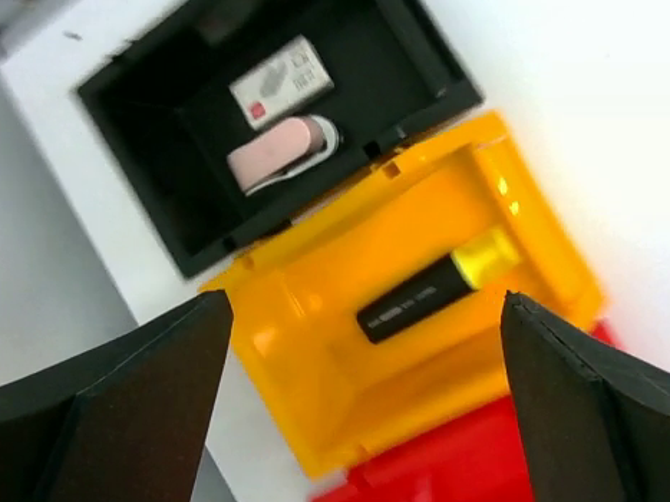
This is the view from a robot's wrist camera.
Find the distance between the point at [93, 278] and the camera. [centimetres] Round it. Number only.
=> 50
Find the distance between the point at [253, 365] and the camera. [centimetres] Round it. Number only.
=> 30
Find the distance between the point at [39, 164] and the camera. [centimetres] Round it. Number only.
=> 51
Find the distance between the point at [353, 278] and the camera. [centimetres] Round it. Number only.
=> 35
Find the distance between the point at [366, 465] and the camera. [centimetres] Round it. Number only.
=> 29
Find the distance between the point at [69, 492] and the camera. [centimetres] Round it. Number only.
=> 8
